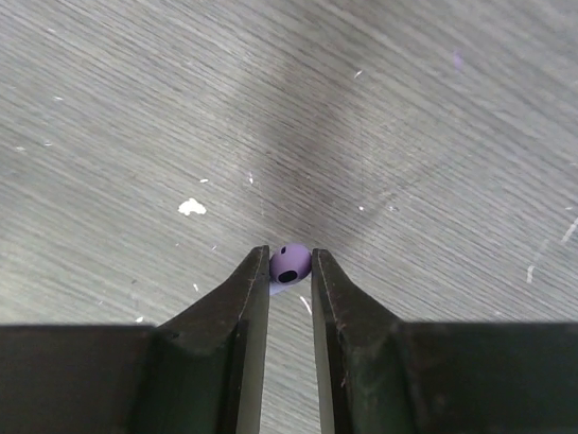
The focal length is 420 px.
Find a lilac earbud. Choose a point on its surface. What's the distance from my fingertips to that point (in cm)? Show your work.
Where the fingertips would meet: at (290, 257), depth ≈ 14.9 cm
Lilac earbud: at (292, 261), depth ≈ 13.6 cm
Forward = object depth - fingertip depth = 13.6 - 14.9 = -1.3 cm
Right of the fingertips ≈ 0.1 cm
Down from the fingertips ≈ 0.0 cm
Total distance = √(forward² + right² + down²) = √((-1.3)² + 0.1² + 0.0²) = 1.3 cm
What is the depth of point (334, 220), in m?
0.167
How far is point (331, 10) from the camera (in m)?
0.139
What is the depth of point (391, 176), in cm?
16.0
